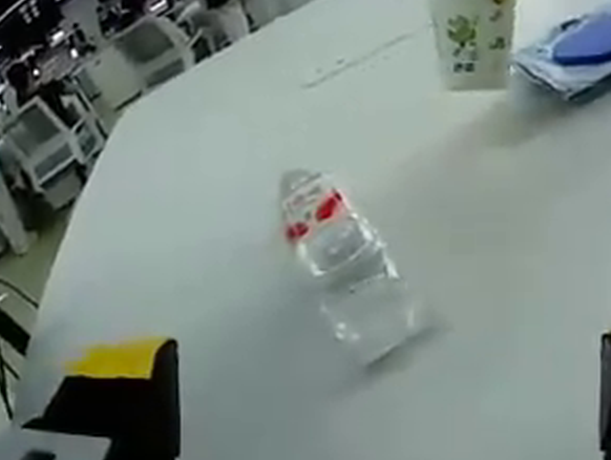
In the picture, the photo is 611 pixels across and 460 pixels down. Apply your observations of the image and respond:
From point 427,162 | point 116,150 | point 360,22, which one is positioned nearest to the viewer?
point 427,162

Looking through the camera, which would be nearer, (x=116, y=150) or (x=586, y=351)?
(x=586, y=351)

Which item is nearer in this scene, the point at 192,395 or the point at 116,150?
the point at 192,395

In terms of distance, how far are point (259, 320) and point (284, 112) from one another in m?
0.331

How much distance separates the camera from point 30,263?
9.746ft

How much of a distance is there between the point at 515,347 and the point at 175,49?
2.901 m

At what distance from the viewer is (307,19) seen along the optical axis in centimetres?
90.9

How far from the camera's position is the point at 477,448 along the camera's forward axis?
0.178 m

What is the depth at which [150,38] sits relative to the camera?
102.01 inches

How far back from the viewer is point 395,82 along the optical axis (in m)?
0.476

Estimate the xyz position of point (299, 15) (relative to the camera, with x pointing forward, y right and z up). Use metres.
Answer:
(0.989, -0.029, 0.514)

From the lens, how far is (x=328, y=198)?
27.8cm

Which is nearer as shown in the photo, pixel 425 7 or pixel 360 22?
pixel 425 7

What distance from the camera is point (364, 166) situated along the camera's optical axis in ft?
1.268

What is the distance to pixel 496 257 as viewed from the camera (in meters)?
0.248

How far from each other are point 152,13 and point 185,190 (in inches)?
102.12

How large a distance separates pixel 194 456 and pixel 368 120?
35.0 centimetres

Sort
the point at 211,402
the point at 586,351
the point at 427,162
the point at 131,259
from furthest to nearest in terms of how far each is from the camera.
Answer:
the point at 131,259, the point at 427,162, the point at 211,402, the point at 586,351

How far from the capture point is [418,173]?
34.1cm

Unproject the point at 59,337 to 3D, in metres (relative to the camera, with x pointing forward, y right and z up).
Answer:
(0.428, -0.274, -0.128)

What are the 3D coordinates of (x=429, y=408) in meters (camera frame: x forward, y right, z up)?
(0.206, 0.058, -0.092)

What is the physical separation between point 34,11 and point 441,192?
3758mm

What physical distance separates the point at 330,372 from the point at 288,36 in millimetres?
784
